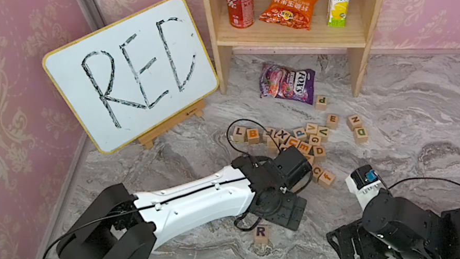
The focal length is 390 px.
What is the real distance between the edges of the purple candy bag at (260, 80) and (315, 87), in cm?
16.4
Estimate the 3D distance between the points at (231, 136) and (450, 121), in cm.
60.3
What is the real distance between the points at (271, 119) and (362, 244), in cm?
51.8
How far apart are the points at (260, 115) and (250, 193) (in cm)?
50.8
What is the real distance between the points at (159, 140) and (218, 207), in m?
0.536
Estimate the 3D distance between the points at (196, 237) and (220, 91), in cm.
40.6
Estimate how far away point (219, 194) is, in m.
0.547
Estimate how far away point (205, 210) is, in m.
0.525
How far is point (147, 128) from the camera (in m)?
0.977
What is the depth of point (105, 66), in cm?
88.0
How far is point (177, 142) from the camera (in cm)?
103.0
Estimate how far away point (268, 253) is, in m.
0.844
